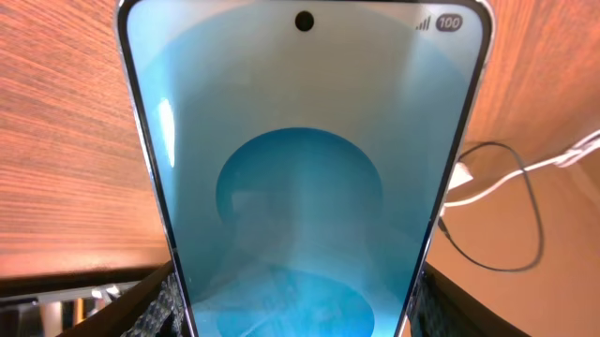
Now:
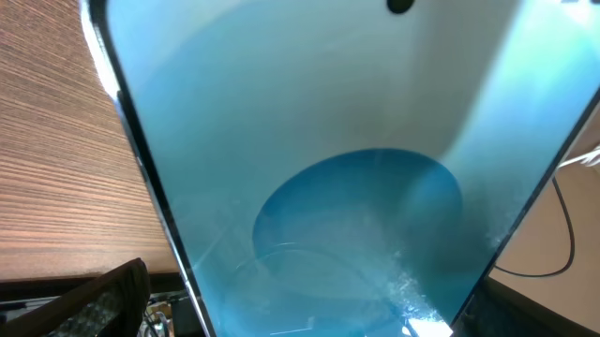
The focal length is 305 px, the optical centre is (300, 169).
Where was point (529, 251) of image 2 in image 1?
[503, 244]
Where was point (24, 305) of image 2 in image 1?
[36, 298]
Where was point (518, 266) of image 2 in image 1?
[493, 258]
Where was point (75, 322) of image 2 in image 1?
on the gripper
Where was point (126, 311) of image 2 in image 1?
on the gripper
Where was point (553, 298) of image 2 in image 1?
[522, 287]
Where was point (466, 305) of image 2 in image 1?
on the gripper
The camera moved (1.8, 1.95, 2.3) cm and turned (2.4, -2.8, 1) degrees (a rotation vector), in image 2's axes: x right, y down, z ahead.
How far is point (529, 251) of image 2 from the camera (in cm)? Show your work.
In image 1: (503, 244)
Lens distortion: small
With the camera's turn undone = (503, 244) rotated by (-2.4, 2.8, -1) degrees = (529, 257)
Disparity in y = 257 − 251 = 6 px, too small to triangulate
Estimated depth ≈ 69.8 cm
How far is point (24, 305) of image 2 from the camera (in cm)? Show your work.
In image 1: (36, 298)
Lens distortion: small
With the camera's turn undone = (36, 298) rotated by (-2.4, 2.8, -1) degrees = (59, 312)
Disparity in x = 59 − 24 = 35 px
Pixels from centre = 59 − 300 = -241 px
Depth = (focal length × move right − pixels from centre × move ahead) / disparity = (305 × 1.8 − (-241) × 2.3) / 35 = (549 − (-554.3)) / 35 = 1103.3 / 35 = 31.5 cm
